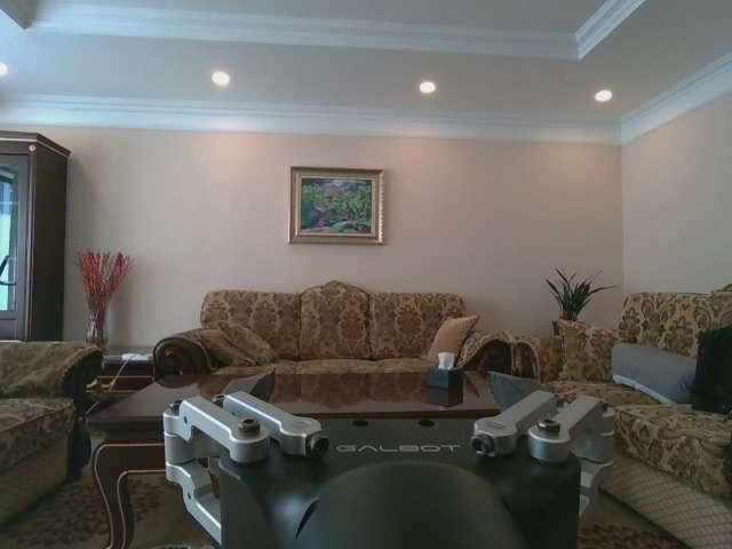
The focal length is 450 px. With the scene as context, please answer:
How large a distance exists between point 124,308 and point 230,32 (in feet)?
7.351

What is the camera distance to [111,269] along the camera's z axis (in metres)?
3.514

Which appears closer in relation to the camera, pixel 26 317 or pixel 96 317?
pixel 26 317

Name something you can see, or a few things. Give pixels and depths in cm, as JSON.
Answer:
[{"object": "table", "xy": [333, 395], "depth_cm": 189.2}]

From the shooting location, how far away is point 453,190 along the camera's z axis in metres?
3.872

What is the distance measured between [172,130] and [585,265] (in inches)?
146.41

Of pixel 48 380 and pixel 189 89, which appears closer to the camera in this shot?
pixel 48 380

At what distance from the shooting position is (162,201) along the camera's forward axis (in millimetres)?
3651

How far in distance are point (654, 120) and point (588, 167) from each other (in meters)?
0.594

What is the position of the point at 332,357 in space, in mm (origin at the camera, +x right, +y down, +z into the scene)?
(-211, 600, 3365)

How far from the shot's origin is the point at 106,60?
3.019 metres

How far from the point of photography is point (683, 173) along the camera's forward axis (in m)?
3.371

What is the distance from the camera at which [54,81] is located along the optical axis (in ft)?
10.968

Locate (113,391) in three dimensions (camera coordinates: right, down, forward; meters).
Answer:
(-1.450, 0.673, 2.615)

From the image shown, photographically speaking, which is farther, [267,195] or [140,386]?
[267,195]

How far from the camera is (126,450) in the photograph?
5.048 feet

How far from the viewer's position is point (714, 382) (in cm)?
181.0

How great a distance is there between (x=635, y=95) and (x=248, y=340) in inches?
138.62
